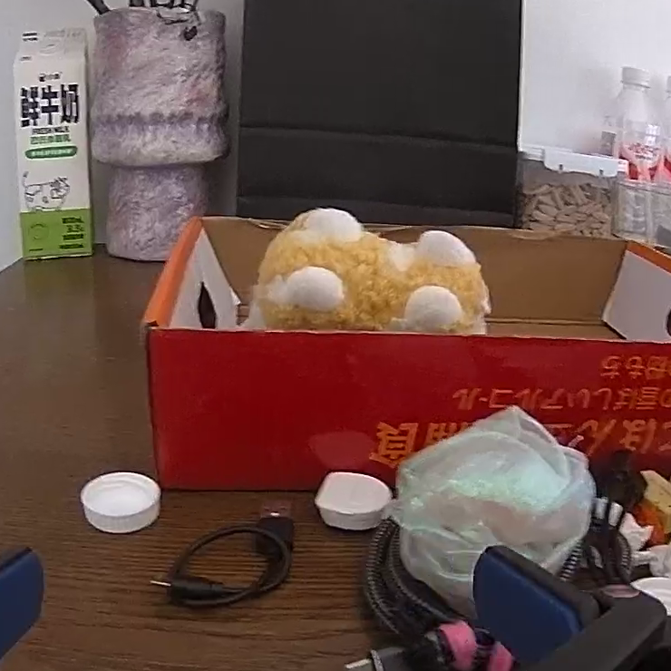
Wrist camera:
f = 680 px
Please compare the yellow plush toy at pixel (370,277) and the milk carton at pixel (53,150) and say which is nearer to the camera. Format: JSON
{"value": "yellow plush toy"}
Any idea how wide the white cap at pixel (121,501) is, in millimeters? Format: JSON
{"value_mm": 30}
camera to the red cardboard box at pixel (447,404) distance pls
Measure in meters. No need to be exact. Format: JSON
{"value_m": 0.25}
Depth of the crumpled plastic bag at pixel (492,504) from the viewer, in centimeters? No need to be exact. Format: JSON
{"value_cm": 18}
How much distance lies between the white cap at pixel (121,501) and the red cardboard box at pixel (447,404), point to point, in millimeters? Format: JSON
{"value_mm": 130}
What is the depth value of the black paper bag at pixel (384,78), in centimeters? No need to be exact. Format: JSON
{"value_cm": 55}
